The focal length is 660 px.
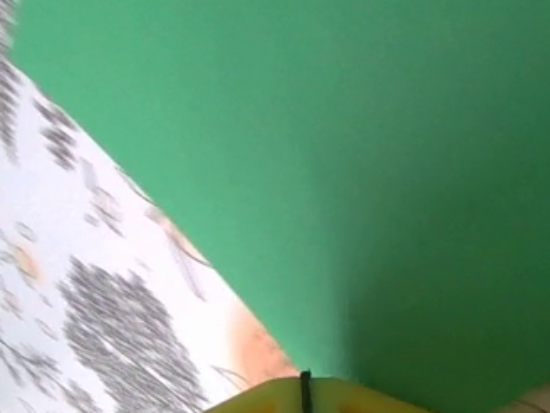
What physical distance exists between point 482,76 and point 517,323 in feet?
0.096

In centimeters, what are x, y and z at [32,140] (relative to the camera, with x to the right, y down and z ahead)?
(-5.0, -1.4, 13.7)

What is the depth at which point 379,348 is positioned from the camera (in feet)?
0.305

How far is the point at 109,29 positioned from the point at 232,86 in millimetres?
26

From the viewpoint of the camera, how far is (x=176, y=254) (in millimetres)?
118

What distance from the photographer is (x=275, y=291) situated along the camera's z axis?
103mm

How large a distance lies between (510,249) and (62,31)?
0.081 metres

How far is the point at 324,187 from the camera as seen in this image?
0.280 ft

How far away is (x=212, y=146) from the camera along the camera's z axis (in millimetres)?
97

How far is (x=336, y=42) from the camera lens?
2.89 inches

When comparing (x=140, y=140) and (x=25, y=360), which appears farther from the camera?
(x=25, y=360)

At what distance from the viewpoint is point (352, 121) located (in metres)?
0.077

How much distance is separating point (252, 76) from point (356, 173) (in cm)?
1.9

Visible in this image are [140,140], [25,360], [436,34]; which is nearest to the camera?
[436,34]

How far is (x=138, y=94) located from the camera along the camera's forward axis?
104 mm

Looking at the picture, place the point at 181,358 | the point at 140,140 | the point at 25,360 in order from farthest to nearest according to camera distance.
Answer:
1. the point at 25,360
2. the point at 181,358
3. the point at 140,140

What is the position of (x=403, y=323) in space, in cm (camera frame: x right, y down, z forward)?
(1.7, 1.5, 8.7)

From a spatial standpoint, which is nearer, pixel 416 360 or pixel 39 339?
pixel 416 360

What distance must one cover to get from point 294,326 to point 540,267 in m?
0.045

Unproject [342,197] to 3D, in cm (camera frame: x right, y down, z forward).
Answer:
(0.9, -0.1, 8.4)

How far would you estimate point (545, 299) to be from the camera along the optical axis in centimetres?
7.0

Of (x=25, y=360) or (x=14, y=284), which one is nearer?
(x=14, y=284)

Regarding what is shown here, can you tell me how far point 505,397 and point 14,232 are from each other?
0.422ft
